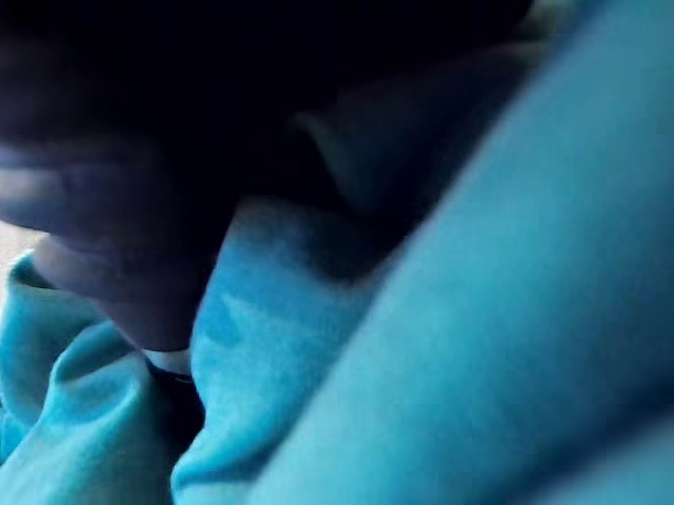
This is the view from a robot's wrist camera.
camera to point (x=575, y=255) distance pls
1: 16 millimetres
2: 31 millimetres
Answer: 2: 31 millimetres
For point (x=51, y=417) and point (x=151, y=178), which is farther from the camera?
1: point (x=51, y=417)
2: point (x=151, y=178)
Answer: 1: point (x=51, y=417)
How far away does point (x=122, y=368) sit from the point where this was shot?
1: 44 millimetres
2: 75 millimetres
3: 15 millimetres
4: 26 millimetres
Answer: 2: 75 millimetres
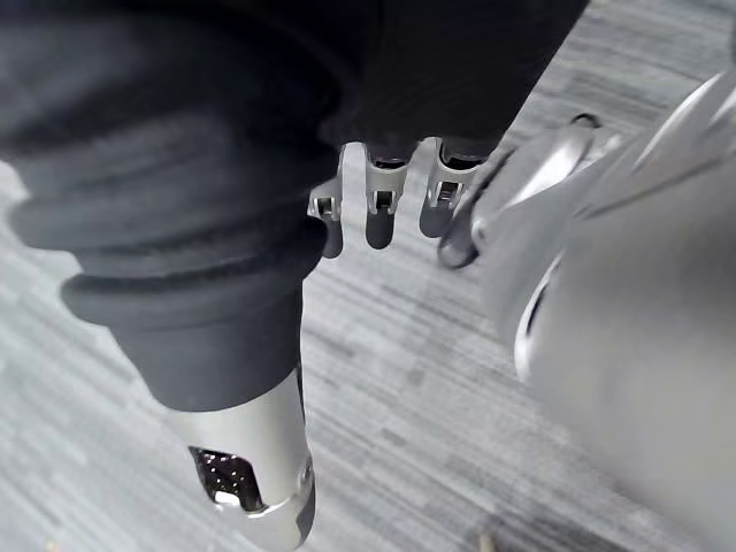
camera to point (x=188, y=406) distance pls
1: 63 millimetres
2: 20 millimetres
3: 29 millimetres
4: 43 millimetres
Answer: 1: 63 millimetres
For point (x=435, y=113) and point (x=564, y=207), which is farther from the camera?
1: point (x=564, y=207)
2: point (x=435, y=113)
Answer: 1: point (x=564, y=207)
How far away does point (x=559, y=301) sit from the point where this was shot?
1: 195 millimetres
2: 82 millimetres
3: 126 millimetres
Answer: 3: 126 millimetres
